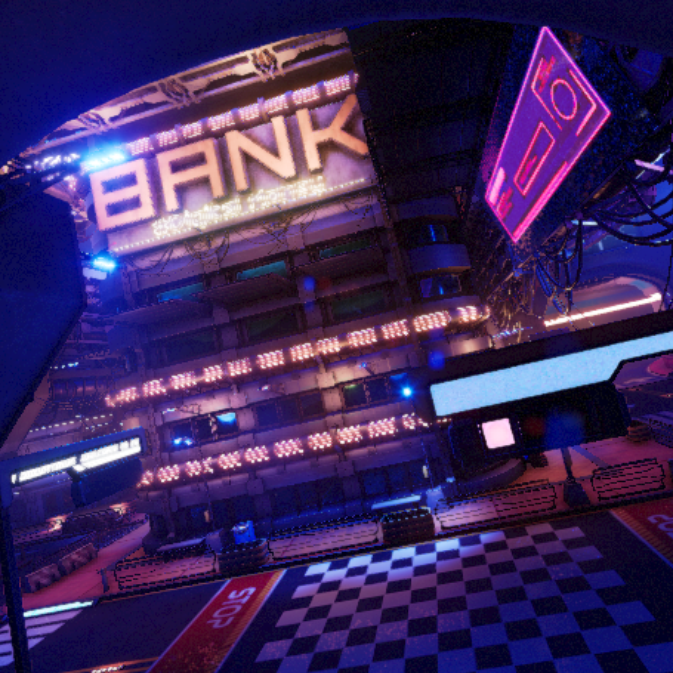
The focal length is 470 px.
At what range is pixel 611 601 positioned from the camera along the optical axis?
503 inches

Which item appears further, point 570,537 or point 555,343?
point 570,537

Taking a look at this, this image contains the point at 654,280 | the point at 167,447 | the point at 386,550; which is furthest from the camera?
the point at 654,280

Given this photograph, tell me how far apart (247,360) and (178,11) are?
20915mm

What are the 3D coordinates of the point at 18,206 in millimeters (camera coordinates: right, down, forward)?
(-7131, -2966, 11026)

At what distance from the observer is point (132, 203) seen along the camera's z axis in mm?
27037

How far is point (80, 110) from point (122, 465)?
35.9 feet

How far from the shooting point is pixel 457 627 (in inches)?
530

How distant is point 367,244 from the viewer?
85.4 feet

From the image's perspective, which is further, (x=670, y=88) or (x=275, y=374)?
(x=275, y=374)

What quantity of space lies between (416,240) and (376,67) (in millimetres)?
13234

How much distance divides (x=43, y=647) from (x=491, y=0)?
82.2 ft

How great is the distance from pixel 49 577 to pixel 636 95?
109 feet

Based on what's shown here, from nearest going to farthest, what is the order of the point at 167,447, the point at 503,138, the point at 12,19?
the point at 12,19 → the point at 503,138 → the point at 167,447

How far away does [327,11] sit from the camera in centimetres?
574

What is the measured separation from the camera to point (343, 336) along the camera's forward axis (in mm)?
24476

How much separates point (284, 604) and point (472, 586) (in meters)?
6.88

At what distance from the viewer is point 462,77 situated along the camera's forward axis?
1437 centimetres

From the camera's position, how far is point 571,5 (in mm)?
5081

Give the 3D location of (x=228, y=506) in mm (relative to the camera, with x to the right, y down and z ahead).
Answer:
(-5803, 9266, 26809)

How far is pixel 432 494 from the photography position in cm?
2283

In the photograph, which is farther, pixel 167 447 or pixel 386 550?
pixel 167 447

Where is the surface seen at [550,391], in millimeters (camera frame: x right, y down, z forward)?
(3332, 834, 7157)
